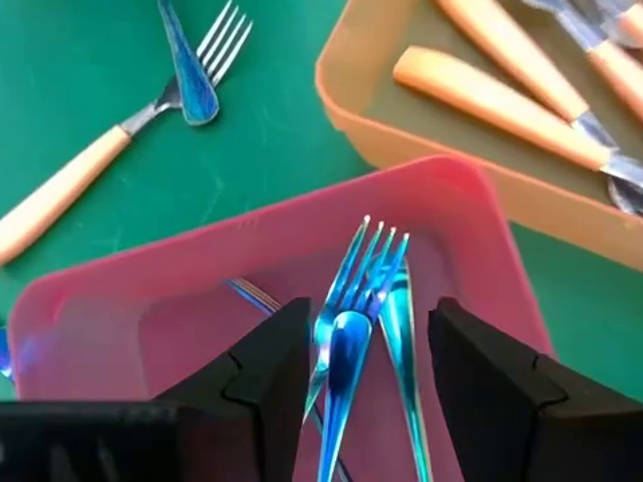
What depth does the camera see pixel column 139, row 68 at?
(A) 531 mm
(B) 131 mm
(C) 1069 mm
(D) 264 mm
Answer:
(D)
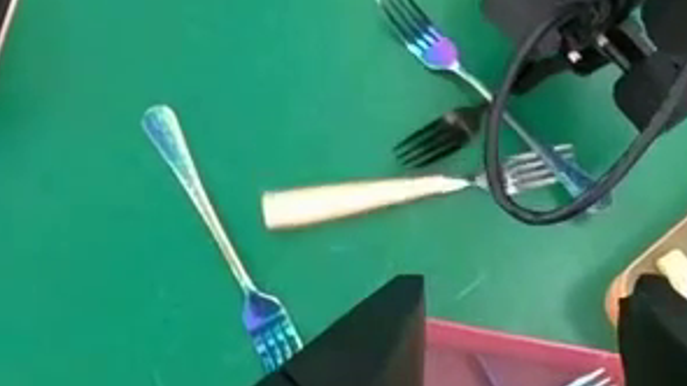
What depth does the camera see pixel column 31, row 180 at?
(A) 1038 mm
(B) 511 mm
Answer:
(B)
